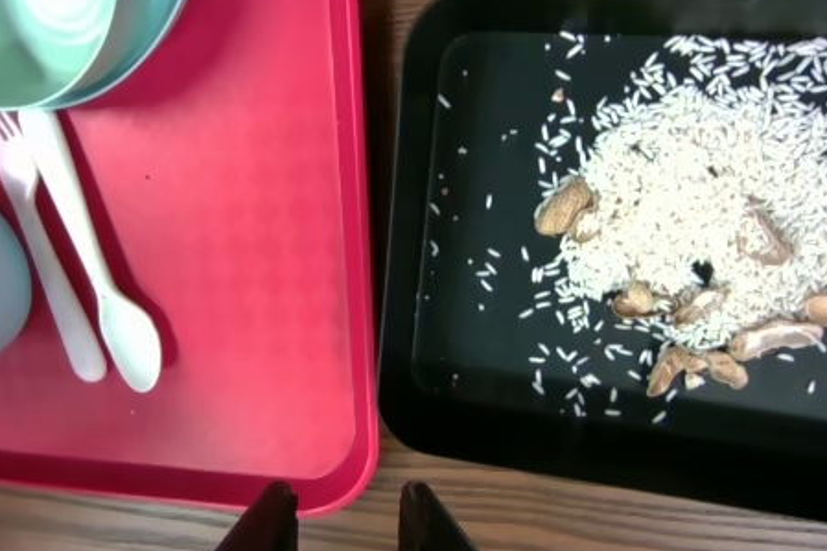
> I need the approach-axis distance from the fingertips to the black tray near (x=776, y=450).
136 mm or so.
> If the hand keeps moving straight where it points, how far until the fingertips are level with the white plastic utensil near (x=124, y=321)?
About 205 mm along the axis.
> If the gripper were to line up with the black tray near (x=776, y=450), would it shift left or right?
Looks like right.
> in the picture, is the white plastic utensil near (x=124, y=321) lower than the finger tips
No.
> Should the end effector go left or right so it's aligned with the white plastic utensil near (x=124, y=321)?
Confirmed: left.
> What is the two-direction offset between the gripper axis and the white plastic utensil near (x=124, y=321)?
The gripper should go 117 mm to the left and 74 mm down.
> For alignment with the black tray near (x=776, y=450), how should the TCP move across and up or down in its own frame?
The in-plane displacement from the gripper axis to the black tray near (x=776, y=450) amounts to 187 mm to the right and 100 mm down.
